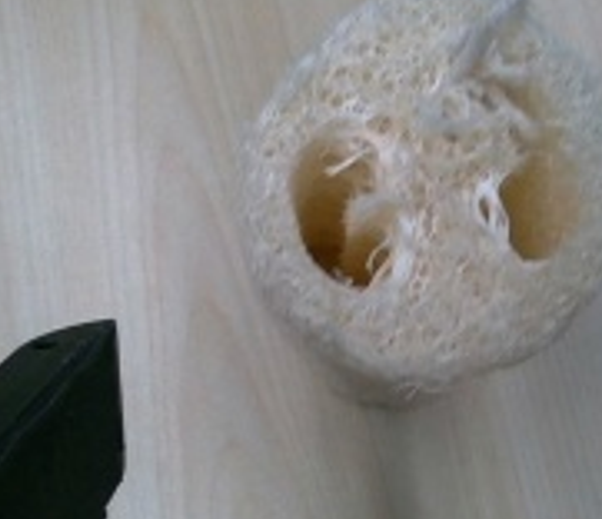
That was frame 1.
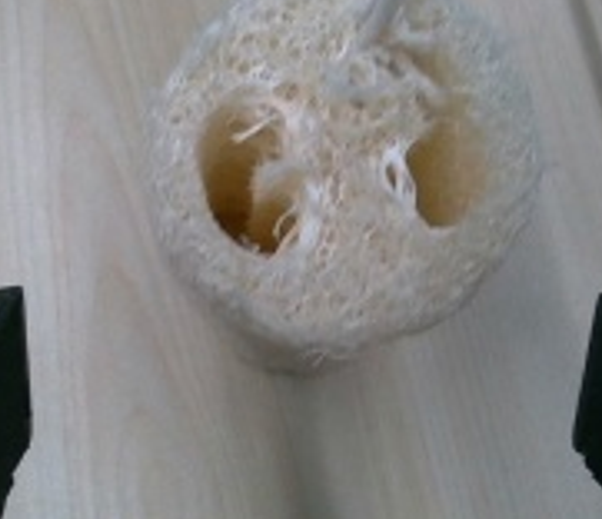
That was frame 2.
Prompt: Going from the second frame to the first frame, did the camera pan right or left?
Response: Left

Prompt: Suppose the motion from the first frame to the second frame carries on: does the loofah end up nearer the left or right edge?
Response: Left

